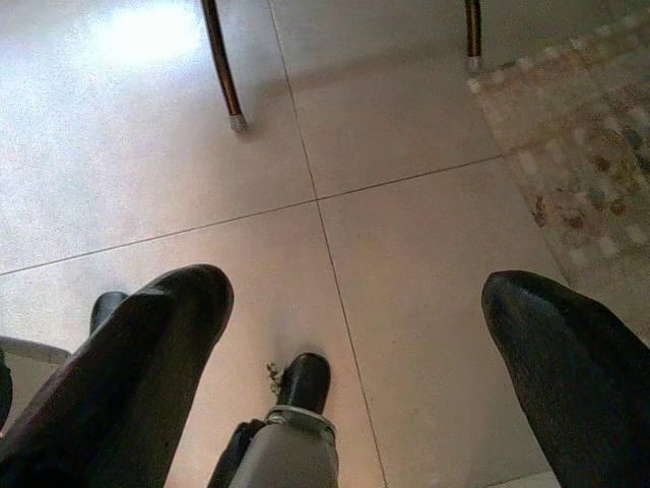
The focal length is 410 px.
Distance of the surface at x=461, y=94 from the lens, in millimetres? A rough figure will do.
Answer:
I'd estimate 714 mm.
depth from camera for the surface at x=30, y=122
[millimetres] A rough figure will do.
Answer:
About 716 mm from the camera.
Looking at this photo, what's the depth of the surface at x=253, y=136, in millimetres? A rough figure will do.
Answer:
Close to 700 mm.
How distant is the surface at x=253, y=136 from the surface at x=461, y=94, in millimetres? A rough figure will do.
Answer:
Close to 370 mm.
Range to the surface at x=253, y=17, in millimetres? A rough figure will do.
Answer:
The depth is 735 mm.
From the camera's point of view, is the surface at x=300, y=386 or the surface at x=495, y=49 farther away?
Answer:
Looks like the surface at x=495, y=49.
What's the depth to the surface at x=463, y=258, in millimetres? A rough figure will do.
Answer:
670 mm or so.
